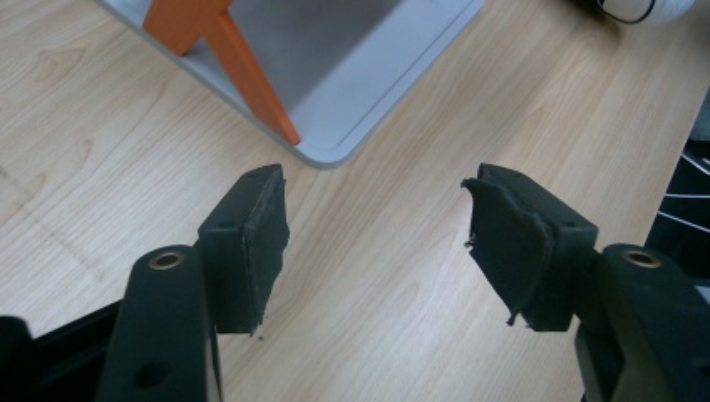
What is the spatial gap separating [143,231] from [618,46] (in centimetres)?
44.3

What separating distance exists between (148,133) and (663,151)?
1.362ft

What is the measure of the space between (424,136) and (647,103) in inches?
8.82

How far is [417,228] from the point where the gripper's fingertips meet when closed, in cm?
14.7

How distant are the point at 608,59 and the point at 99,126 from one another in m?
0.434

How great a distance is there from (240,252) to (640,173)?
347mm

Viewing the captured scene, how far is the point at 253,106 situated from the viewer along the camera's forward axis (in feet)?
0.782

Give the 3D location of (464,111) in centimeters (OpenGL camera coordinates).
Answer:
(8.9, 7.3, -29.5)

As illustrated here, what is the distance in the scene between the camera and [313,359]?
0.703 feet

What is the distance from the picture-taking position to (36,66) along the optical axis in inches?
9.87

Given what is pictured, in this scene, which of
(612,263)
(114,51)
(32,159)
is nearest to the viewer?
(612,263)

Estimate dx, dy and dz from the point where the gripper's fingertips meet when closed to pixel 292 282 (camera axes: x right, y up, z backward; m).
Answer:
(-0.049, -0.049, -0.116)

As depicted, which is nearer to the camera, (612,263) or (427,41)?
(612,263)

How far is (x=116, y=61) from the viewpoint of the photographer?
262 mm

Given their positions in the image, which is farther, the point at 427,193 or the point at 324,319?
the point at 427,193

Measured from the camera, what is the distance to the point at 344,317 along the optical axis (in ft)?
0.739

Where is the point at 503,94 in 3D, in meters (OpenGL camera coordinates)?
(0.126, 0.091, -0.307)

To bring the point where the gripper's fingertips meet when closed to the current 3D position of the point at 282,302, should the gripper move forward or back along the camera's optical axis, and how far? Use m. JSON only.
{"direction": "forward", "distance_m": 0.111}

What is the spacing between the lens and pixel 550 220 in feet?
0.258

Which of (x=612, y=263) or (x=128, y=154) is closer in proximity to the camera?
(x=612, y=263)

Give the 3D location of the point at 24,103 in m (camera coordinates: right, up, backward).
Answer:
(-0.220, 0.066, -0.240)

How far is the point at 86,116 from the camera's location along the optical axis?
244 millimetres

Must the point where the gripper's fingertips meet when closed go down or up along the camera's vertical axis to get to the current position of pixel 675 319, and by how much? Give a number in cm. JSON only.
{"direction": "down", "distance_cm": 1.6}

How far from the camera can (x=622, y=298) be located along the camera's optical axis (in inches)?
2.44

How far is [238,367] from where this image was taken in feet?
0.678

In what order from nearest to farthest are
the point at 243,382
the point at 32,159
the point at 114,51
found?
1. the point at 243,382
2. the point at 32,159
3. the point at 114,51

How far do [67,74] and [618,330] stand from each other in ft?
1.085
